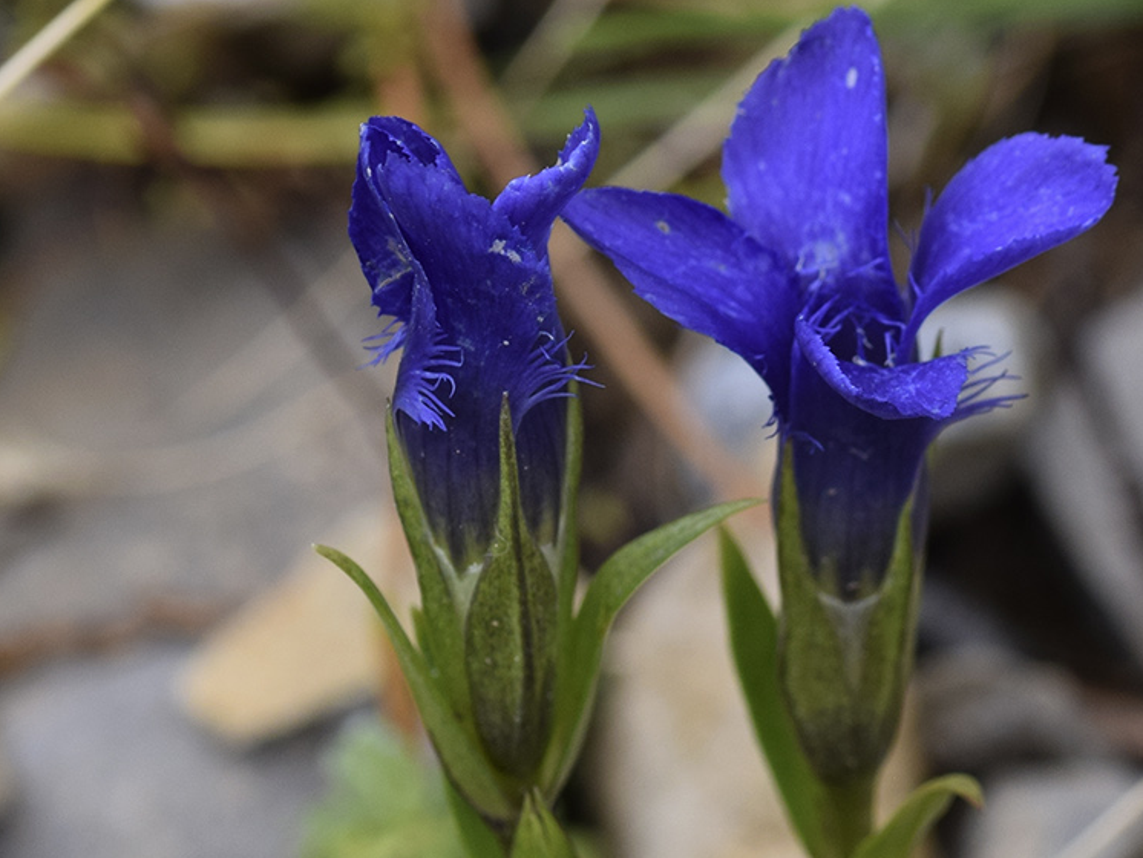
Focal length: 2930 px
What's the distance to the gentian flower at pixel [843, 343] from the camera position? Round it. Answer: Its depth is about 14 centimetres.
